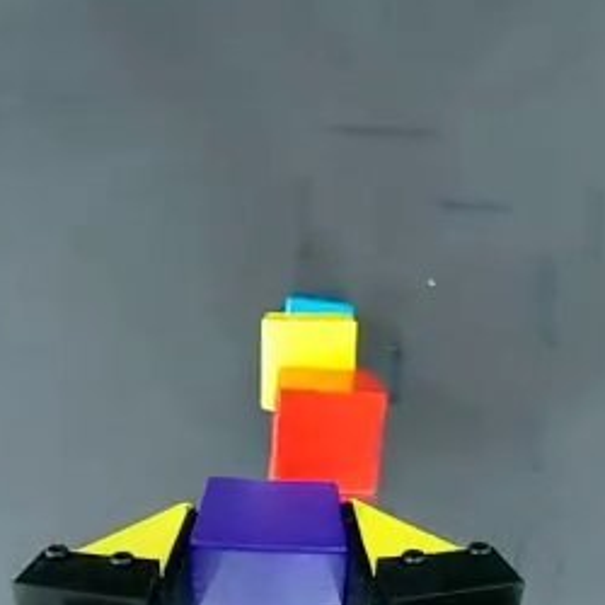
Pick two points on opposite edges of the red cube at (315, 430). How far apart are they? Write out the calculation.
True span ~ 2.9 cm
Edge pixels: (275, 426), (383, 437)
Apparent span = sqrt((383 - 275)**2 + (437 - 426)**2) = 109 px
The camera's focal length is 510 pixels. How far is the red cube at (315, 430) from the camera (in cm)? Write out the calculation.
Distance = focal length * true span / apparent span = 510 * 2.9 / 109 = 13.6 cm
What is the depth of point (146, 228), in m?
0.25
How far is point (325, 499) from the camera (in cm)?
10.7
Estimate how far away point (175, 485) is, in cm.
26.1
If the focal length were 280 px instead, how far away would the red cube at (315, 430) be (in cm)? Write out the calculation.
Distance = focal length * true span / apparent span = 280 * 2.9 / 109 = 7.4 cm
